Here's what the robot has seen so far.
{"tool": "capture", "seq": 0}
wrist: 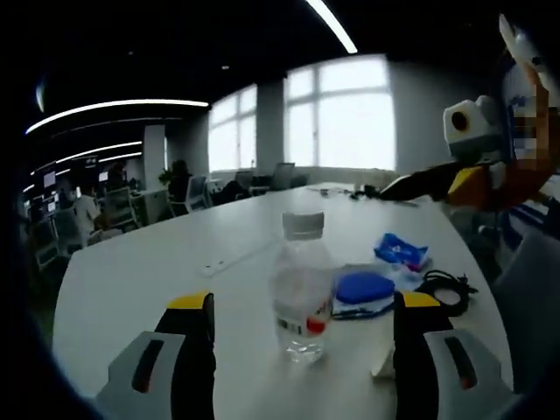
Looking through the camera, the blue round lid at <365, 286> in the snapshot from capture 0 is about 11.5 inches away.
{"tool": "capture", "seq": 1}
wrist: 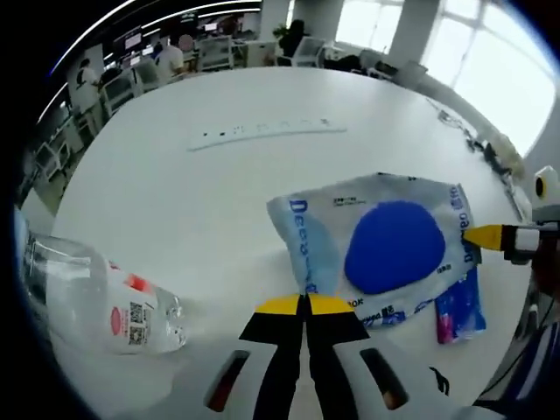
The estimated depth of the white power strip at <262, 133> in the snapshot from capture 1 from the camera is 11.6 inches.
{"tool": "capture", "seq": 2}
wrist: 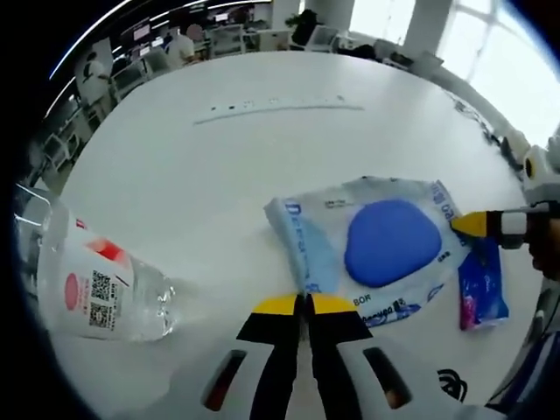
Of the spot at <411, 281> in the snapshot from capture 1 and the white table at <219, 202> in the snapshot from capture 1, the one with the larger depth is the white table at <219, 202> in the snapshot from capture 1.
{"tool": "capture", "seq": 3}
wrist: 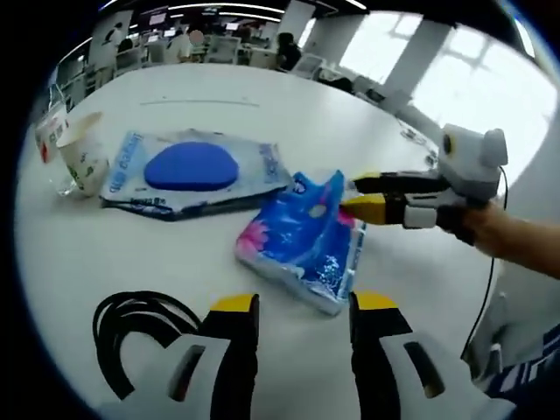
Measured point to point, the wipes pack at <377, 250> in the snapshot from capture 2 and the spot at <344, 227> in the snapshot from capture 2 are 1.3 inches apart.
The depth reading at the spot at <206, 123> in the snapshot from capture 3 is 9.9 inches.
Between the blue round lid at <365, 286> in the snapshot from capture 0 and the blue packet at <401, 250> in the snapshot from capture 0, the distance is 7.0 inches.
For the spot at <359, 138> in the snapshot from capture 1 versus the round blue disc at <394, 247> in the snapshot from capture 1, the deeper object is the spot at <359, 138> in the snapshot from capture 1.
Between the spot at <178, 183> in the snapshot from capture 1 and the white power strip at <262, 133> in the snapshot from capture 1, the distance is 6.4 inches.
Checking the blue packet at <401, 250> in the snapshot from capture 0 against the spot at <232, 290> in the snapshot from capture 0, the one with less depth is the spot at <232, 290> in the snapshot from capture 0.
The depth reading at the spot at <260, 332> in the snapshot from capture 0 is 8.6 inches.
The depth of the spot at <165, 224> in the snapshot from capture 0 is 26.6 inches.
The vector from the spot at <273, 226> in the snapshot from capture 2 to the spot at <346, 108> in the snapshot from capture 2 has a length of 10.3 inches.
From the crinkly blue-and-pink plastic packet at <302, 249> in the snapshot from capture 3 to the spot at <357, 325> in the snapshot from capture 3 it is 3.3 inches.
